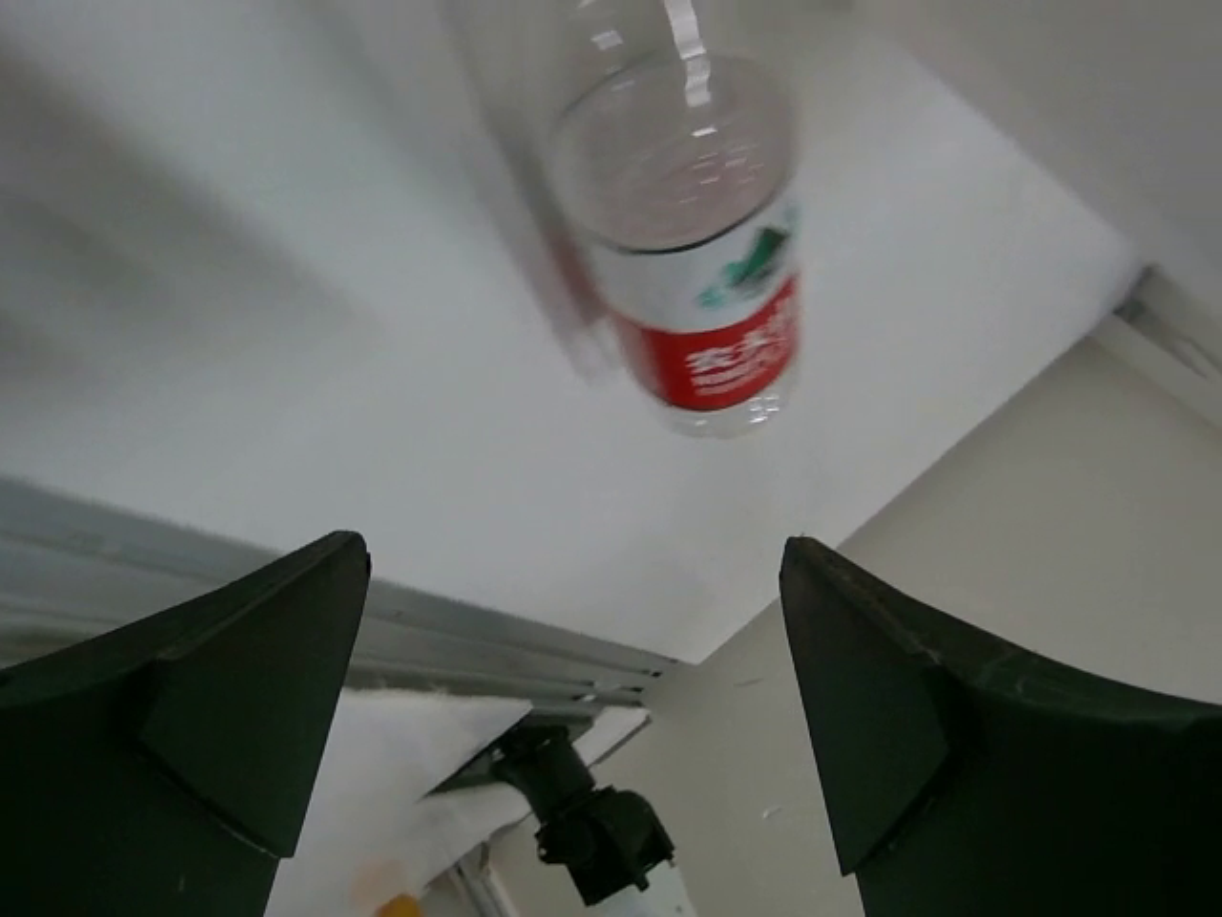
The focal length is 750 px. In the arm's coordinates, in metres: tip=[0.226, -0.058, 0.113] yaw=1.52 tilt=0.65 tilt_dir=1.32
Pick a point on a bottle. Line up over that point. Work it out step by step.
Bottle: pixel (673, 153)
Going straight down, the gripper lands at: (341, 263)
Gap right in the picture ≈ 0.066 m
Gap up in the picture ≈ 0.031 m
Picture right, in the arm's axes = (cos(yaw), sin(yaw)) = (cos(1.52), sin(1.52)) = (0.051, 0.999)
Picture up, in the arm's axes = (-sin(yaw), cos(yaw)) = (-0.999, 0.051)
Move = gap right · picture right + gap up · picture up = 0.066 · (0.051, 0.999) + 0.031 · (-0.999, 0.051) = (-0.028, 0.068) m
Target = tip + move = (0.226, -0.058) + (-0.028, 0.068) = (0.198, 0.010) m
Length of the move = √((-0.028)² + 0.068²) = 0.074 m
Lined up to begin with (within 0.02 m)? 0.074 ≥ 0.02, so no
